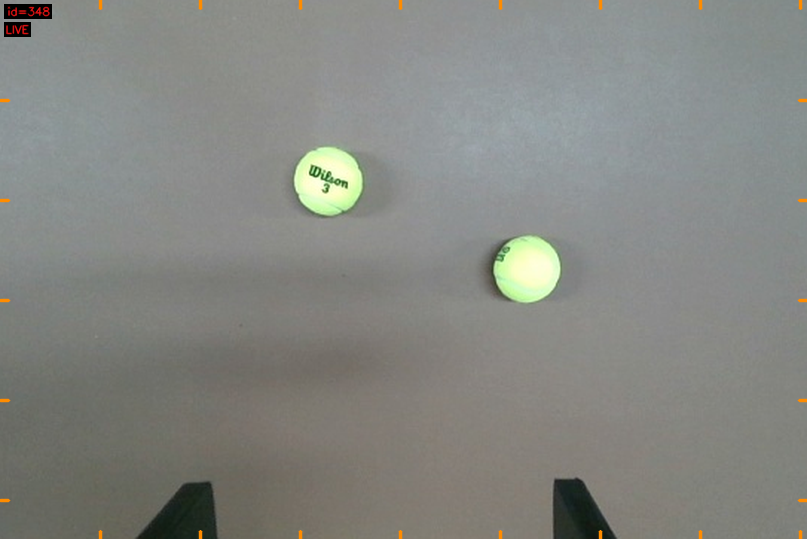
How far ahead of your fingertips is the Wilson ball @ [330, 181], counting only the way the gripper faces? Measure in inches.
16.3
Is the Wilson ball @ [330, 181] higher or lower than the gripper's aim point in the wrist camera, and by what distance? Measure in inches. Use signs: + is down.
-4.3
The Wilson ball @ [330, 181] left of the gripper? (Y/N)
Y
